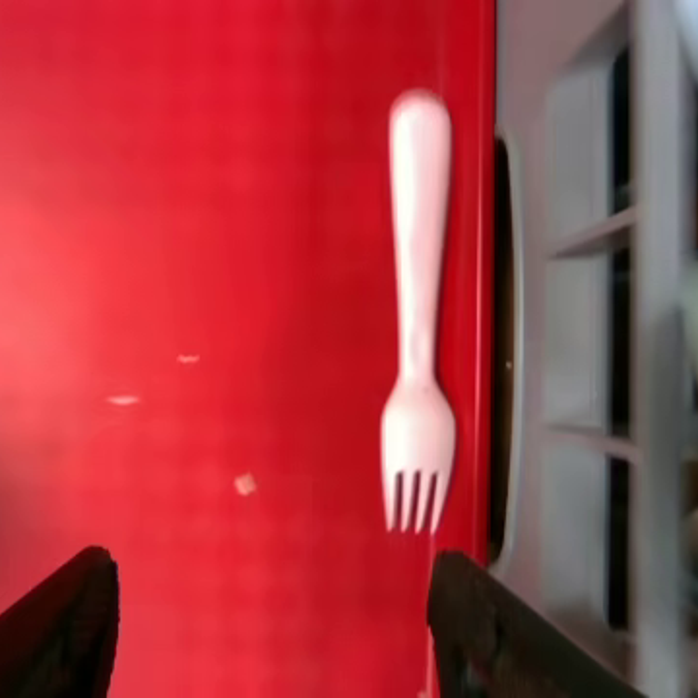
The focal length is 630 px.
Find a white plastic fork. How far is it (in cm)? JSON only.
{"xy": [419, 309], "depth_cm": 22.9}
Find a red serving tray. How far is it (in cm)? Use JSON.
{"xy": [45, 291], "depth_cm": 24.2}
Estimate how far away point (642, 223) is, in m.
0.14
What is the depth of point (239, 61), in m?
0.24
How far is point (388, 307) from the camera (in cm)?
23.6
